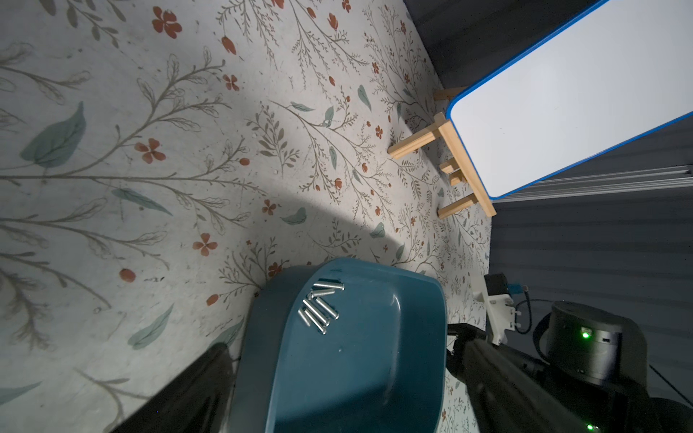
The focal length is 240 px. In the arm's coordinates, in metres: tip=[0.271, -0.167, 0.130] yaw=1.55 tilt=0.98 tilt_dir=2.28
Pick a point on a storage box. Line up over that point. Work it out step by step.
Storage box: at (356, 374)
Where the gripper would land: (224, 307)
Offset right in the image ≈ 0.144 m
Offset up in the image ≈ -0.091 m
Image right, in the arm's axes = (cos(yaw), sin(yaw)) = (cos(1.55), sin(1.55)) = (0.021, 1.000)
Image up, in the arm's axes = (-sin(yaw), cos(yaw)) = (-1.000, 0.021)
Move = offset right * image right + offset up * image up = 0.144 * (0.021, 1.000) + (-0.091) * (-1.000, 0.021) = (0.094, 0.142) m
Target = tip + move = (0.271, -0.167) + (0.094, 0.142) = (0.365, -0.025) m
Distance to move = sqrt(0.094^2 + 0.142^2) = 0.170 m
Lined up before moving (within 0.02 m)? 0.170 >= 0.02, so no
